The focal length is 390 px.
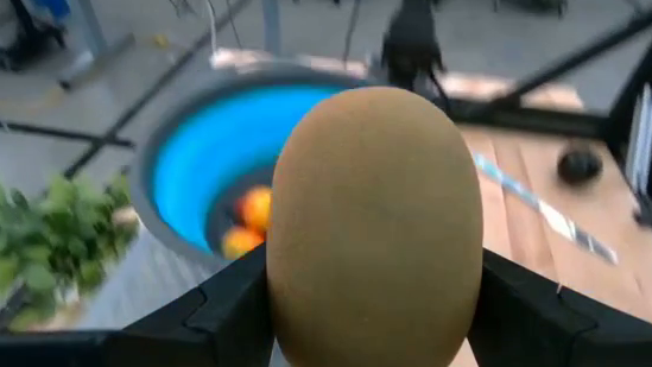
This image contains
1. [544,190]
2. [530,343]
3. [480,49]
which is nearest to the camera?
[530,343]

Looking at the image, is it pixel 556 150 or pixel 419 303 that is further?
pixel 556 150

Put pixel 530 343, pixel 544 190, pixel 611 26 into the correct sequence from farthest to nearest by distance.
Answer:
pixel 611 26
pixel 544 190
pixel 530 343

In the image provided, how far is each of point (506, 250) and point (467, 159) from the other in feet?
1.47

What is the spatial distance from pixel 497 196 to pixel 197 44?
2.73m

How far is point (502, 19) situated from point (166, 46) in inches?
106.70

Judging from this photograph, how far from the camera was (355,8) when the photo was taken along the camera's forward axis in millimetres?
3118

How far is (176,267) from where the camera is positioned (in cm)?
26.9

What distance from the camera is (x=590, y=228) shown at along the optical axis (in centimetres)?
50.4

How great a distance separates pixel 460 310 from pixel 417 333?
1.0 cm

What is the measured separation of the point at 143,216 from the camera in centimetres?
19.4

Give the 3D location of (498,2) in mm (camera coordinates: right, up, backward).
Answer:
(1587, 1663, -3523)

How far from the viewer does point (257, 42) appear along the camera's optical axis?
2807 millimetres

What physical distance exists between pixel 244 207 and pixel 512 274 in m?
0.23

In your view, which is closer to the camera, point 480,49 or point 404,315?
point 404,315

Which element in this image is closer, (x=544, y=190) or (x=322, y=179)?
(x=322, y=179)

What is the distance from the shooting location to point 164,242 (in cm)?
18.4

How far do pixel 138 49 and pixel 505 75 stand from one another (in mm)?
2524

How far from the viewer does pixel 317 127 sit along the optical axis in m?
0.08

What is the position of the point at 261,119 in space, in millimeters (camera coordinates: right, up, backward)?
(-52, 52, -315)

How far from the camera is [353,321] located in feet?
0.24

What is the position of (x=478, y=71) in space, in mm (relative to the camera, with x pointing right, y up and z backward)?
(1016, 745, -2557)

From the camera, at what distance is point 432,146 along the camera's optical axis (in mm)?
78
